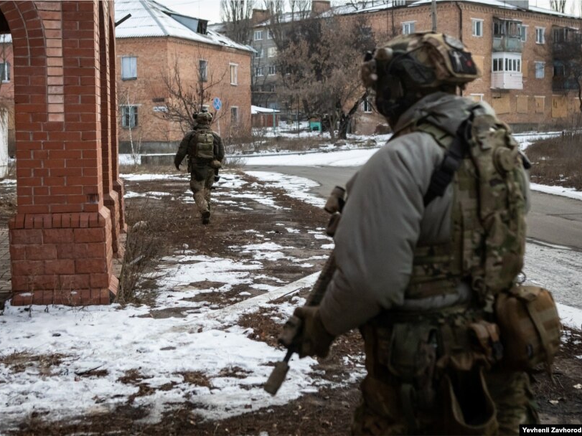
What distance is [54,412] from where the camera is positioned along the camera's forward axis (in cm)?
427

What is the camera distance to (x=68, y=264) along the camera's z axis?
6.62m

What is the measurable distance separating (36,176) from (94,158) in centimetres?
54

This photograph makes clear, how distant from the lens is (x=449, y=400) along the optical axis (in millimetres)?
2359

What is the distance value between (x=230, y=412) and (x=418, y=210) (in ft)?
7.95

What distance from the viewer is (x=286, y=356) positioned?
266 cm

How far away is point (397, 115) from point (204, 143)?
9.69 metres

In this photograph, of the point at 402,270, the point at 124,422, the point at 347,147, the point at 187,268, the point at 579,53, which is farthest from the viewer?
the point at 579,53

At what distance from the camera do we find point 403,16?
49036 millimetres

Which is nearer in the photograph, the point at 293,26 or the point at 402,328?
the point at 402,328

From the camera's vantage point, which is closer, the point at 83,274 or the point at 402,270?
the point at 402,270

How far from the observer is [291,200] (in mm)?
16203

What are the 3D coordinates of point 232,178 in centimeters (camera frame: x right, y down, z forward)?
(-184, -126, 2242)

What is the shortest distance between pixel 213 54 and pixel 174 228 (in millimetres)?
35277

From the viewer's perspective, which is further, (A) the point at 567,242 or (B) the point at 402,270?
(A) the point at 567,242

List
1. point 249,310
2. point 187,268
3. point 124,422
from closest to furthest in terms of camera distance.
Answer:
point 124,422, point 249,310, point 187,268

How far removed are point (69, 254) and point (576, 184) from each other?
15.9 m

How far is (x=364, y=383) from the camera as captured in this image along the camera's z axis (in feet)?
8.69

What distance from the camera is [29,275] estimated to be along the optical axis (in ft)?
21.7

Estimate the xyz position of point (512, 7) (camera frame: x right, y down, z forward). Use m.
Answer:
(16.26, -15.49, 52.07)

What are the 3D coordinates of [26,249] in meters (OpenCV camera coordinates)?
(-2.45, 0.30, 6.58)

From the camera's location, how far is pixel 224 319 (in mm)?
6216

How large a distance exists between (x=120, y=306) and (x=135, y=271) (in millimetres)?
975
